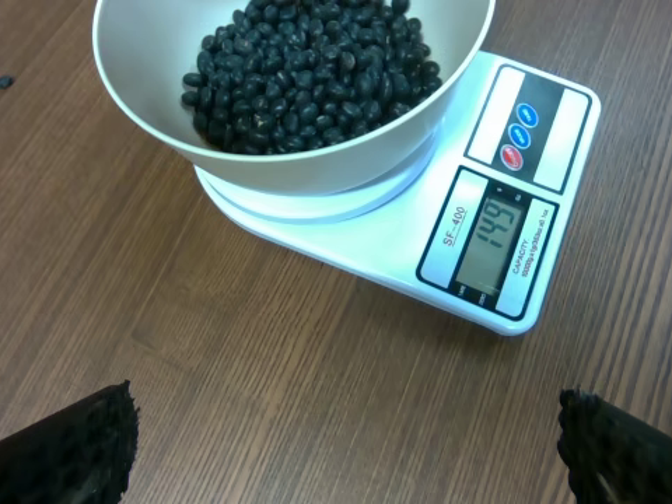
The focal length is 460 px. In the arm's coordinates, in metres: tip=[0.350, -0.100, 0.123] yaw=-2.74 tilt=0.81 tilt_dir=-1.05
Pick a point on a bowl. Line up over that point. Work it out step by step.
Bowl: pixel (315, 160)
Where the gripper would land: (390, 416)
Gap right in the image ≈ -0.019 m
Gap up in the image ≈ 0.083 m
Image right, in the arm's axes = (cos(yaw), sin(yaw)) = (cos(-2.74), sin(-2.74)) = (-0.920, -0.391)
Image up, in the arm's axes = (-sin(yaw), cos(yaw)) = (0.391, -0.920)
Move = gap right · image right + gap up · image up = -0.019 · (-0.920, -0.391) + 0.083 · (0.391, -0.920) = (0.050, -0.069) m
Target = tip + move = (0.350, -0.100) + (0.050, -0.069) = (0.400, -0.169) m
Length of the move = √(0.050² + (-0.069)²) = 0.085 m
Lined up already (within 0.02 m)? 0.085 ≥ 0.02, so no
